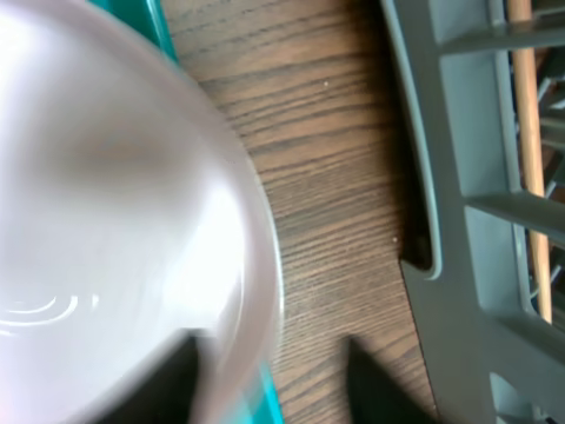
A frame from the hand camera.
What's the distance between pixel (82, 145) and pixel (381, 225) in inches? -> 5.4
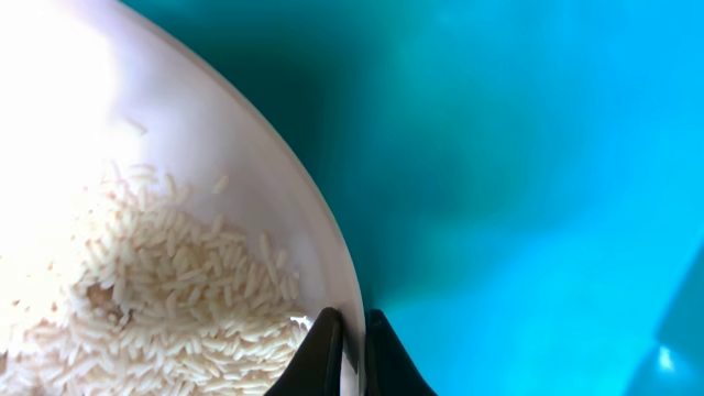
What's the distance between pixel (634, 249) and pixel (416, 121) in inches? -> 3.0
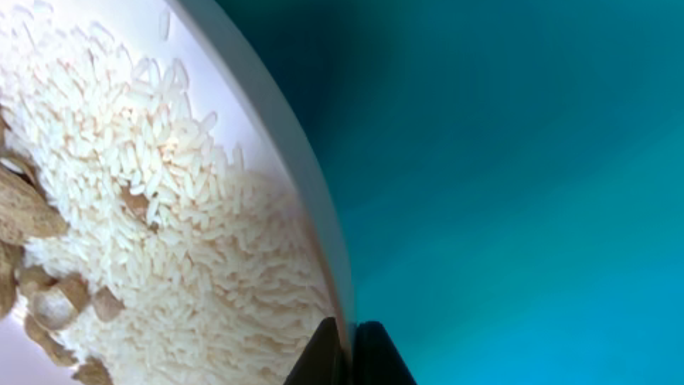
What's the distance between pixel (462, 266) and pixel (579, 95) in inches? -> 3.1
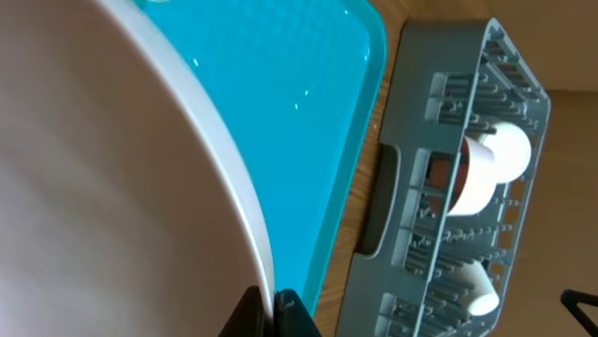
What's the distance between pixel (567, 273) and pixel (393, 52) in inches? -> 32.3
